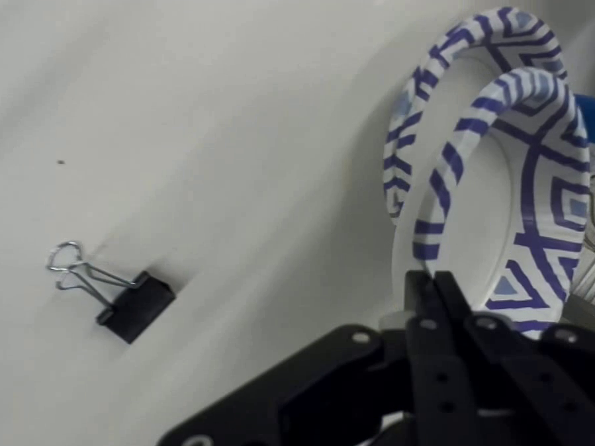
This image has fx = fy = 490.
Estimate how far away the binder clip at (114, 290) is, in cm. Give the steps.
Actual size ≈ 5.5 cm
Endpoints: (52, 250), (155, 318)
Size in pixels = √((155 - 52)² + (318 - 250)²) = 123 px
Depth = focal length · actual size / size in pixels = 490 · 5.5 / 123 = 21.9 cm
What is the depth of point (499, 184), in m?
0.271
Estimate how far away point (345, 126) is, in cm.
27.8
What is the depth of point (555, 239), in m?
0.272
